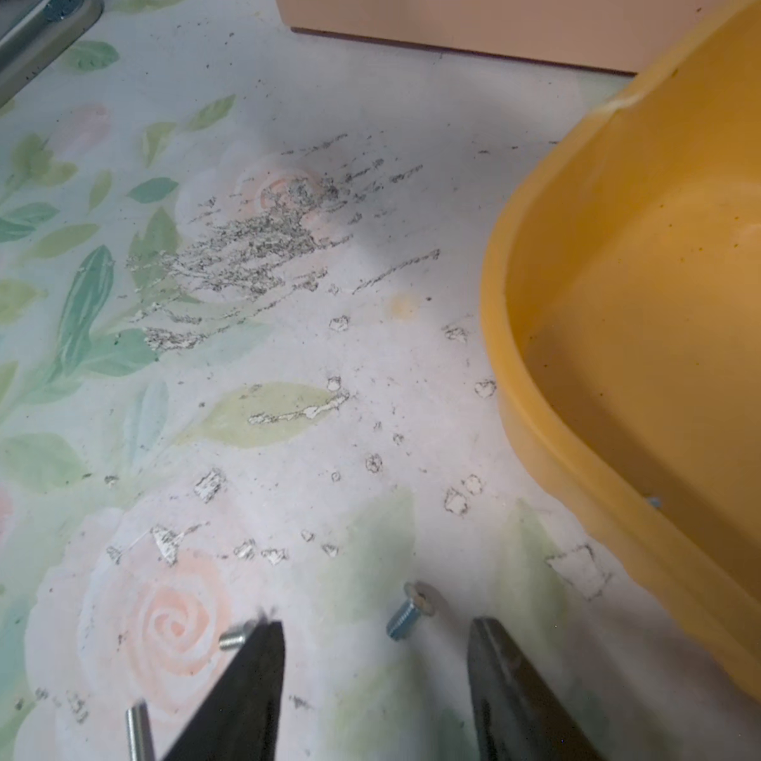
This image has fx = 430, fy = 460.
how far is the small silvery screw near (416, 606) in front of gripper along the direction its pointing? 3.0 cm.
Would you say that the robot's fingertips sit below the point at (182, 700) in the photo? No.
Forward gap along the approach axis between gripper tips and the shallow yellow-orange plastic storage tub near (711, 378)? 7.1 cm.
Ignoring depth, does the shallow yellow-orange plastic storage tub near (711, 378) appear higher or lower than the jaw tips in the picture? Higher.
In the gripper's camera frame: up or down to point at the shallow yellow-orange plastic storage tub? Up.
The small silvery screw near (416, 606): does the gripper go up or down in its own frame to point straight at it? Down.
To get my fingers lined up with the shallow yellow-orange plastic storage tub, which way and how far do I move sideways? Right: 11.7 cm.
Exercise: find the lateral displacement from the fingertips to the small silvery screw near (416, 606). Right: 1.5 cm.
